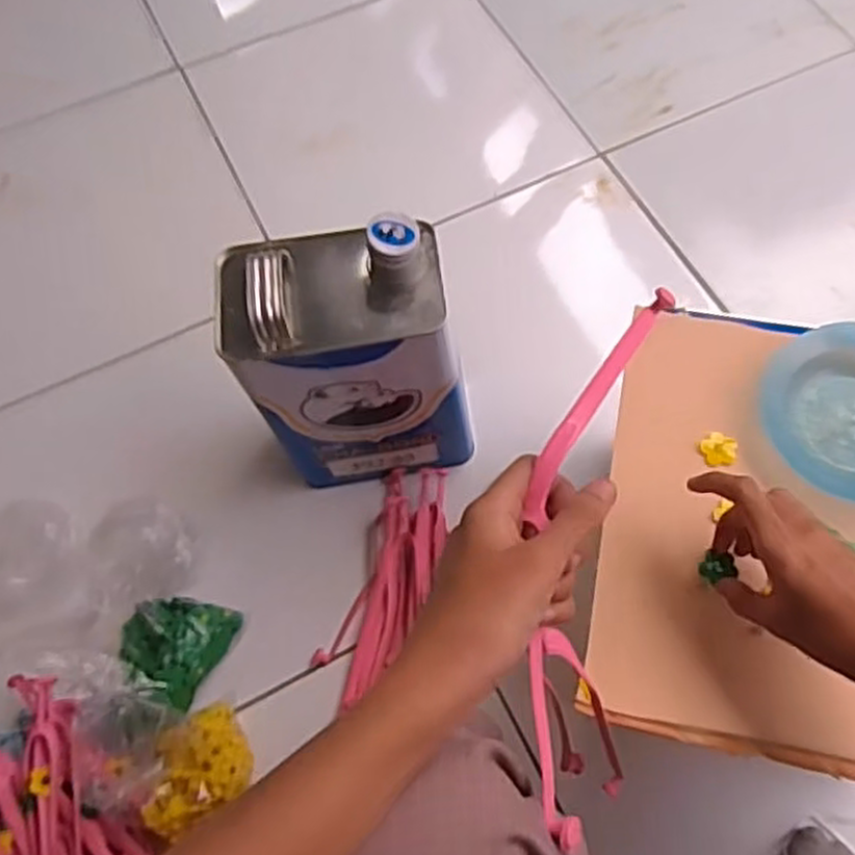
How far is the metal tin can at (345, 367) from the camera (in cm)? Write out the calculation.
Edge pixels: (314, 234), (362, 480)
Physical size ~ 21.5 cm
Apparent size = sqrt((362 - 314)**2 + (480 - 234)**2) = 251 px
Focal length ~ 810 px
Depth = focal length * physical size / apparent size = 810 * 21.5 / 251 = 69.4 cm
